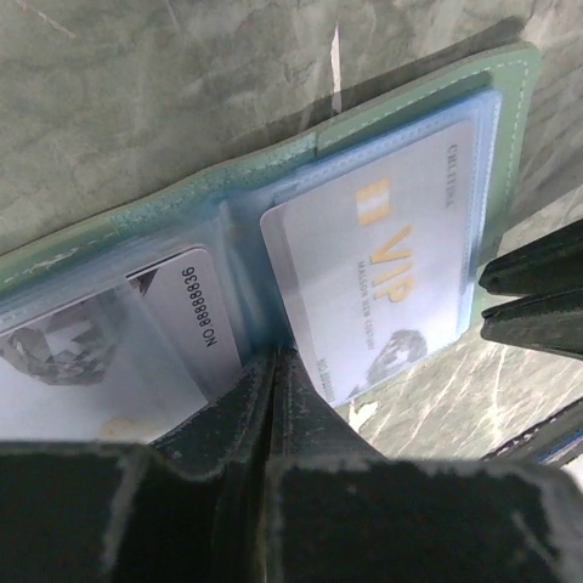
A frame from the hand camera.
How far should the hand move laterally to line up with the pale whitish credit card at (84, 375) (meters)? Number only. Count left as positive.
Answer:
+0.038
